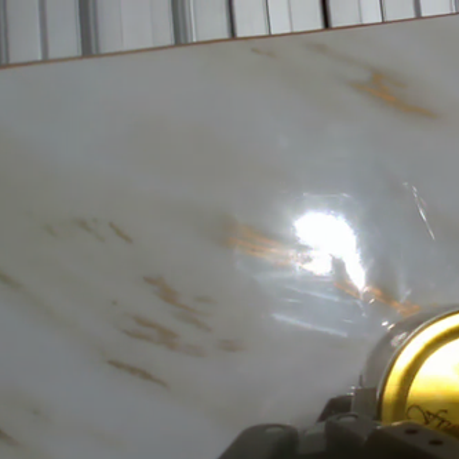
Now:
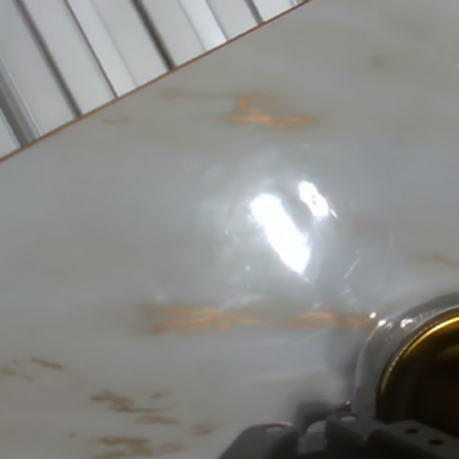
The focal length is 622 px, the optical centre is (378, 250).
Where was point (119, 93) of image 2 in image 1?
[273, 31]
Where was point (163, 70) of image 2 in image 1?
[319, 26]
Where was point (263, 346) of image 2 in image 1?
[309, 295]
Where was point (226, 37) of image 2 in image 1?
[383, 18]
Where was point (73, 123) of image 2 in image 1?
[225, 41]
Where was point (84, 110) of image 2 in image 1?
[239, 34]
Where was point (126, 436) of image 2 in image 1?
[160, 324]
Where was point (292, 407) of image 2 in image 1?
[313, 359]
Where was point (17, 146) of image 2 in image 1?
[171, 43]
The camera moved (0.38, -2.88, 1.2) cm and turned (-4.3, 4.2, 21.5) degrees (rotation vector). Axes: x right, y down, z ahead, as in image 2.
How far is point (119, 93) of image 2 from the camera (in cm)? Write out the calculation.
Match in image 1: (273, 31)
Lens distortion: small
Without the rotation = (273, 31) rotated by (4.3, -4.2, -21.5) degrees = (137, 39)
Disparity in y = 39 - 93 = -54 px
Pixels from centre = 39 - 250 = -211 px
Depth = (focal length · move down - pixels from centre · move ahead) / disparity = (622 · (-2.88) - (-211) · 1.2) / (-54) = (-1791.36 - (-253.2)) / (-54) = -1538.16 / (-54) = 28.5 cm
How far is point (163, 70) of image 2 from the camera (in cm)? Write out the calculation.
Match in image 1: (319, 26)
Lens distortion: small
Without the rotation = (319, 26) rotated by (4.3, -4.2, -21.5) degrees = (181, 17)
Disparity in y = 17 - 70 = -53 px
Pixels from centre = 17 - 250 = -233 px
Depth = (focal length · move down - pixels from centre · move ahead) / disparity = (622 · (-2.88) - (-233) · 1.2) / (-53) = (-1791.36 - (-279.6)) / (-53) = -1511.76 / (-53) = 28.5 cm
